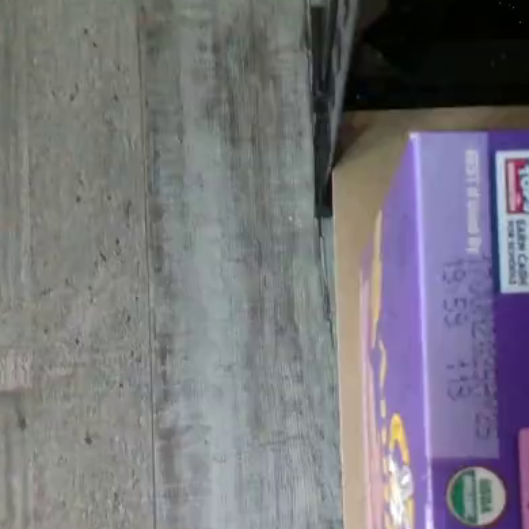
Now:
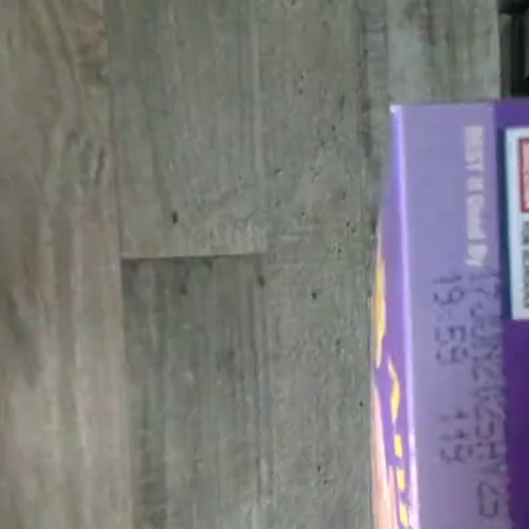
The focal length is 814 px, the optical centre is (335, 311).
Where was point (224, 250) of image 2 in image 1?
out of view
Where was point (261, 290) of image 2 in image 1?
[22, 435]
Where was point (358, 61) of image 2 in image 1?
[148, 165]
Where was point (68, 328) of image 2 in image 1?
out of view
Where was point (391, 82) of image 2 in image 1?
[187, 187]
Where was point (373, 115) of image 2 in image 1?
[166, 226]
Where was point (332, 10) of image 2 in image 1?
[118, 107]
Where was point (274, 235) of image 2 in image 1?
[41, 367]
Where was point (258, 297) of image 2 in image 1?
[18, 443]
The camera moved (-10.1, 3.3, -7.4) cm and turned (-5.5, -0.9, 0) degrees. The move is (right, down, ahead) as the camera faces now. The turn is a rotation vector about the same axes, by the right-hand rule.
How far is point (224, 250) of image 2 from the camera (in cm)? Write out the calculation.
Match in image 1: out of view, so can't triangulate
Depth ~ 47.6 cm
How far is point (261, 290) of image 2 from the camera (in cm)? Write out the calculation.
Match in image 1: (22, 435)
Lens distortion: small
Without the rotation = (22, 435) rotated by (5.5, 0.9, 0) degrees = (40, 355)
Shift in x = 40 - 261 = -221 px
Pixels from centre = 40 - 335 = -295 px
Depth = (focal length * move right - pixels from centre * move ahead) / shift = (814 * (-10.1) - (-295) * (-7.4)) / (-221) = (-8221.4 - 2183) / (-221) = -10404.4 / (-221) = 47.1 cm
